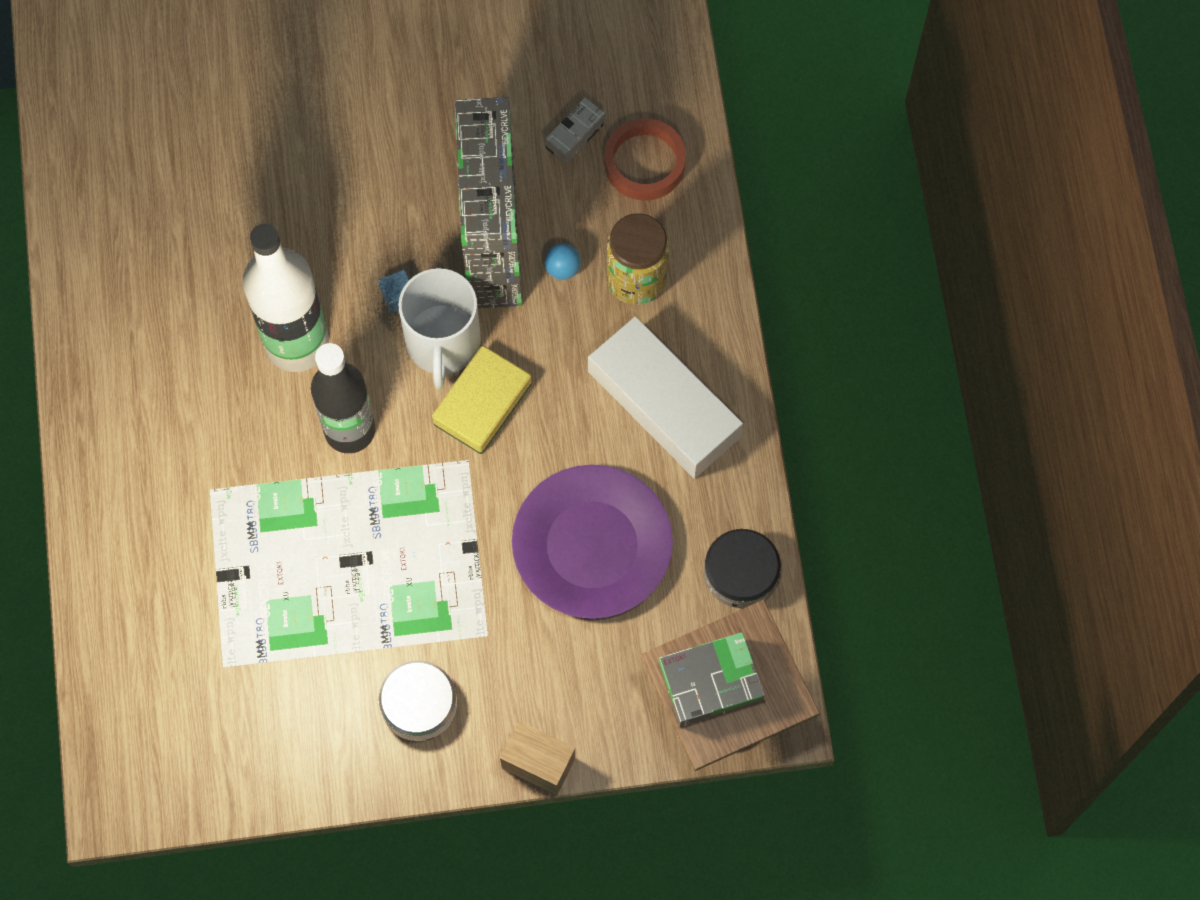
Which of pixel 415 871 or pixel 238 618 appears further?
pixel 415 871

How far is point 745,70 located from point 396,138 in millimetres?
922

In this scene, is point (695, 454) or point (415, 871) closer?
point (695, 454)

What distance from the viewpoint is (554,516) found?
2864 mm

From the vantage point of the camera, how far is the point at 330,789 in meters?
2.767

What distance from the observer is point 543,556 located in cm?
284.7

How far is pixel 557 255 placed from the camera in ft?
9.611

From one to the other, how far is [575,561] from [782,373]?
875 mm

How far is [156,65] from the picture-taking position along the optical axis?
3.057 metres

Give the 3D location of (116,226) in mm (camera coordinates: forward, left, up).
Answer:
(2987, 573, 265)

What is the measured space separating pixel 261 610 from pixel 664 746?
478 millimetres

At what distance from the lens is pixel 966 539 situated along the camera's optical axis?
11.667ft

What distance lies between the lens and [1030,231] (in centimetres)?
305.8

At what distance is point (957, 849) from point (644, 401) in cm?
92.0

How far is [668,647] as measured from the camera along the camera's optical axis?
2.698m

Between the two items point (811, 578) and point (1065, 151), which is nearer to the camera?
point (1065, 151)

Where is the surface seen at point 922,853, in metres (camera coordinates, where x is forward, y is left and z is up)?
(3.411, -0.437, -0.546)

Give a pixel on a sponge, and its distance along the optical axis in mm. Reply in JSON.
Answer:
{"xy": [481, 399], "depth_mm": 2883}
